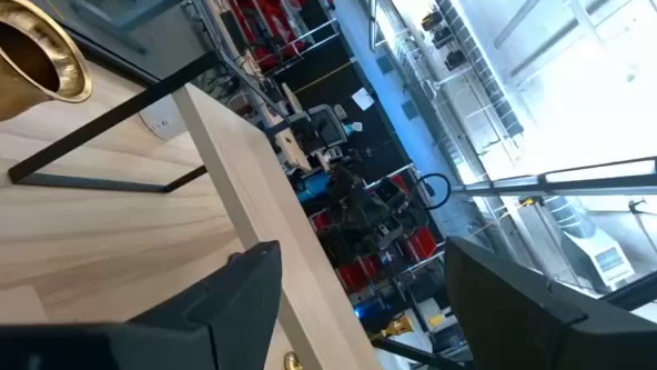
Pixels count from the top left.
depth of pixel (320, 90) = 15 feet
pixel (583, 49) distance from lens = 9 feet
proximity winner pixel (49, 52) vs pixel (384, 155) = pixel (49, 52)
